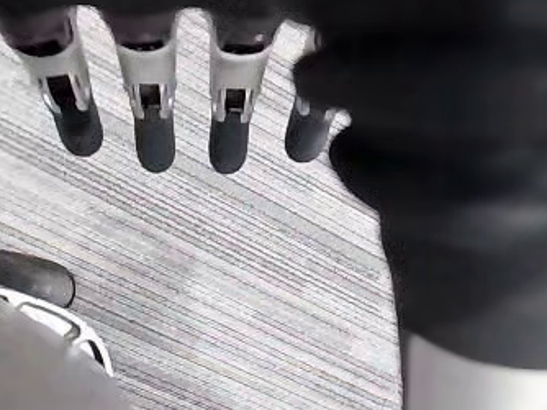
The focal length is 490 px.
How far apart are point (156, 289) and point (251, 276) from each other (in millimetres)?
114

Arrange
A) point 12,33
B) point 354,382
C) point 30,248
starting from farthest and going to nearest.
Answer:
1. point 354,382
2. point 30,248
3. point 12,33

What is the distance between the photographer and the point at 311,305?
604 millimetres

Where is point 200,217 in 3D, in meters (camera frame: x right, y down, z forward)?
(-0.084, 0.014, 0.569)

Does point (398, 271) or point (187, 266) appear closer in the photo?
point (398, 271)

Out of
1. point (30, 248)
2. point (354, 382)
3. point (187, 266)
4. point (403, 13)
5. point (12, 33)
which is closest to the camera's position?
point (403, 13)

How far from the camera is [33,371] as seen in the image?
0.475 ft

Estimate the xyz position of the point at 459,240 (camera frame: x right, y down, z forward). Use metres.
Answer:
(0.021, 0.004, 0.060)

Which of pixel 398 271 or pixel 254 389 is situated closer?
pixel 398 271

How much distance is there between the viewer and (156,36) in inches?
5.40

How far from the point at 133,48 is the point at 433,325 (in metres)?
0.111

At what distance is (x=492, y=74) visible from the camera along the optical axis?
0.053 meters

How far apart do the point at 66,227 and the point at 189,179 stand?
14.7 cm

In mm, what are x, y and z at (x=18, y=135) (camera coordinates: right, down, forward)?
(-268, -74, 510)

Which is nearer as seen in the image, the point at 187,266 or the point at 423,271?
the point at 423,271

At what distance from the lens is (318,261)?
614 mm

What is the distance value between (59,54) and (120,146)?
1.417 ft

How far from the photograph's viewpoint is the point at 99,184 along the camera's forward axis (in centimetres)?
53.3

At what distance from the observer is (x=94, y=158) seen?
53.6cm

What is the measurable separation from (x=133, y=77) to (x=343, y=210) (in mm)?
494

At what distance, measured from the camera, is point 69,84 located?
0.472 feet

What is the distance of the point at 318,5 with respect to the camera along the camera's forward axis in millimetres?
64
